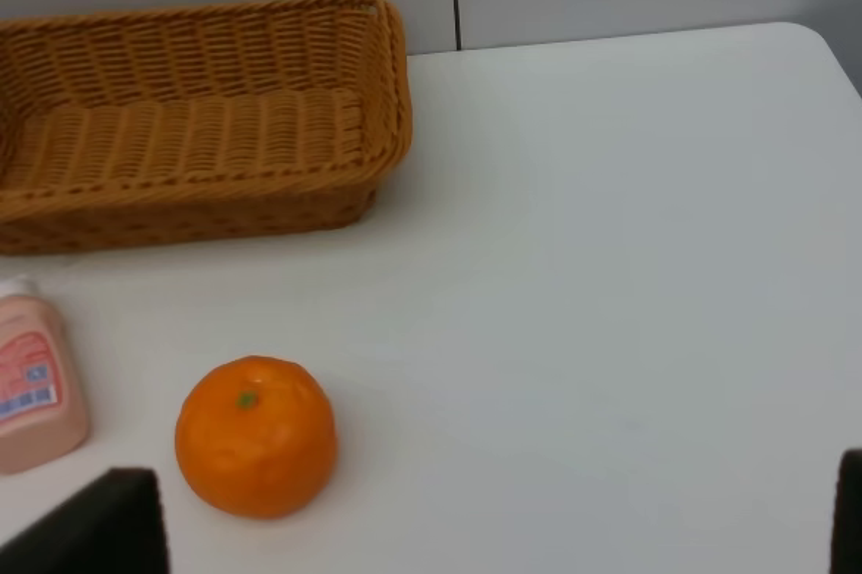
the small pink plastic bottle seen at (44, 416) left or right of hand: left
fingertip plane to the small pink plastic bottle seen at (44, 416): 0.268 m
